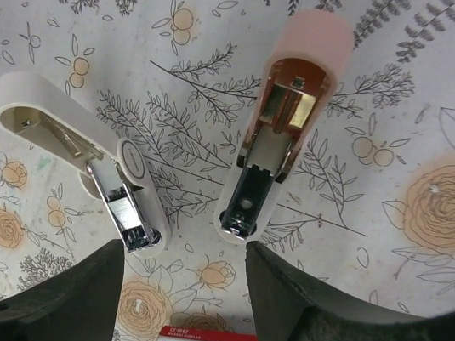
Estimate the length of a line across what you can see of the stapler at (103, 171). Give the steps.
Real span ≈ 11.0 cm
Edges: (5, 75), (170, 236)
Apparent span = √((170 - 5)² + (236 - 75)²) = 231 px
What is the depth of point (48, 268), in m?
0.220
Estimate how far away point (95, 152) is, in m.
0.163
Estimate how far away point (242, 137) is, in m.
0.166
